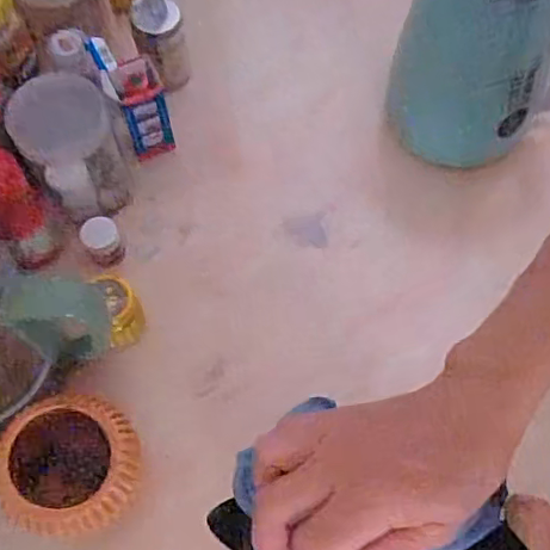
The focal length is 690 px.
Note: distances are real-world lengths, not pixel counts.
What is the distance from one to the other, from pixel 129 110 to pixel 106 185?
0.074m

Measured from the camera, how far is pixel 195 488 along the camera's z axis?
0.593m

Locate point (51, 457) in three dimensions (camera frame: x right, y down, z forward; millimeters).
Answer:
(-174, 143, 533)

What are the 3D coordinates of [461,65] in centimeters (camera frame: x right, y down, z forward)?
(17.1, -19.0, 65.1)

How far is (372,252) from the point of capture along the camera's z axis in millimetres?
711

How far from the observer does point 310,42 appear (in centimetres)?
88.0

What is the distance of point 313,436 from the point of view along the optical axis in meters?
0.322

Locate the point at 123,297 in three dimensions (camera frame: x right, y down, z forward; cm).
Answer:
(-13.0, 2.1, 60.2)

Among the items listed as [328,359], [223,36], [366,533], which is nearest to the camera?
[366,533]

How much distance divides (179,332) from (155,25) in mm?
298

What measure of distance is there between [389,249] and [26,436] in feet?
1.273

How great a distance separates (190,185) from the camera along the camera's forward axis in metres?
0.748

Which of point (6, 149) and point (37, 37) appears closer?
point (6, 149)

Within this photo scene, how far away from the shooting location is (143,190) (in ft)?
2.340

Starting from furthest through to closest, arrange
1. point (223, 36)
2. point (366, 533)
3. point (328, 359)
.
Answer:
point (223, 36) > point (328, 359) > point (366, 533)

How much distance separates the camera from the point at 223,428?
2.007 ft

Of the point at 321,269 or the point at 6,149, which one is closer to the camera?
the point at 6,149

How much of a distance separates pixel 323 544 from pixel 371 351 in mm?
368

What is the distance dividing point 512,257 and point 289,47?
0.384 m

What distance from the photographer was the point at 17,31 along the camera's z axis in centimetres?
64.6

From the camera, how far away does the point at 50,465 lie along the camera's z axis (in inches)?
20.90

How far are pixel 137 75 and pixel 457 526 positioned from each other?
50.0 cm
